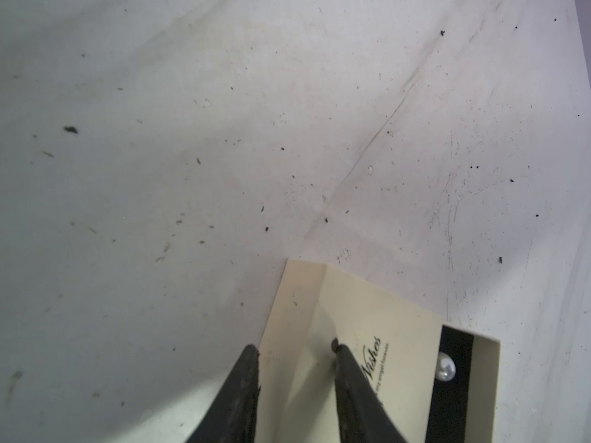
[INFO] depth reading for the surface at (490, 400): 6.0 in
[INFO] depth to the surface at (202, 282): 4.3 in
[INFO] lens-to-surface at (545, 16) distance: 13.0 in
